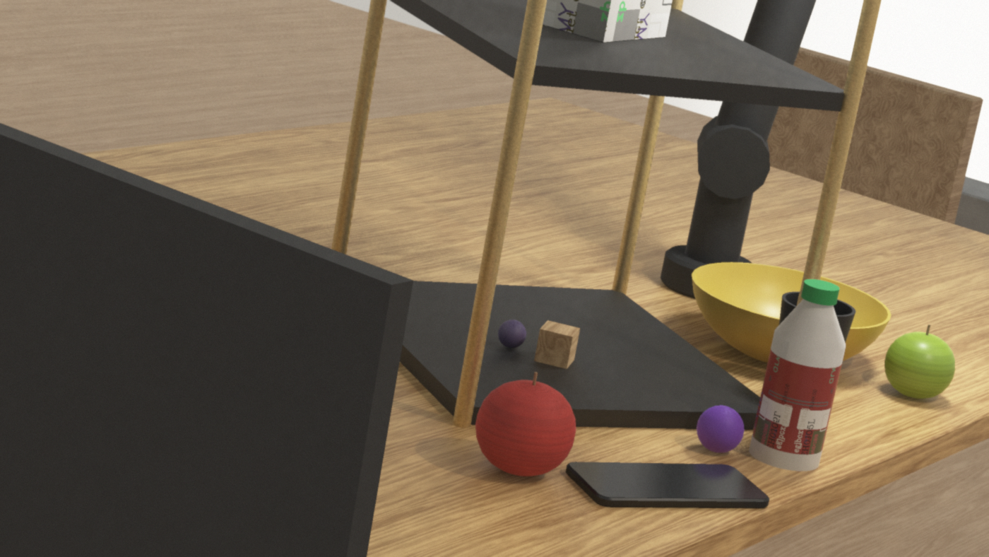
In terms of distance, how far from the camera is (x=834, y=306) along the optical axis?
2.087 meters

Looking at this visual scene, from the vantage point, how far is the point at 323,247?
1343 millimetres

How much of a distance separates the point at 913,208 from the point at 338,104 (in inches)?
89.12

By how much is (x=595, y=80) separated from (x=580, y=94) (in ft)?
17.525

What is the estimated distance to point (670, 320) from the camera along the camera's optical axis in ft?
7.521

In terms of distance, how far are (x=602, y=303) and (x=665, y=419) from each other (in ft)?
0.976

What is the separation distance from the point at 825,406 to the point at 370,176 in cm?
86.6

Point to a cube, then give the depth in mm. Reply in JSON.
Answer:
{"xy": [557, 344], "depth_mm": 2031}

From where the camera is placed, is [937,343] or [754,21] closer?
[937,343]

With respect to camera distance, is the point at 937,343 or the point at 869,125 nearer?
the point at 937,343

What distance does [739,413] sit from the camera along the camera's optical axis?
200.0cm

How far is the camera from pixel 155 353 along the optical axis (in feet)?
4.624

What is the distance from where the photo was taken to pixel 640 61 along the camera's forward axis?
1.912 metres

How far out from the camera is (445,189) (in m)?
2.648

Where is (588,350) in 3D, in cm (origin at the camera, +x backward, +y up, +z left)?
(-209.8, -6.5, -8.5)

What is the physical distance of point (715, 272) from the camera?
229.5 centimetres

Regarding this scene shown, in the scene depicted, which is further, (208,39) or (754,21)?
(208,39)

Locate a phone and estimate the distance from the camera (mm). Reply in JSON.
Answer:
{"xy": [666, 485], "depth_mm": 1819}

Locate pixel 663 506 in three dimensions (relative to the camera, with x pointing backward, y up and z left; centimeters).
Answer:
(-179.2, -17.7, -13.2)
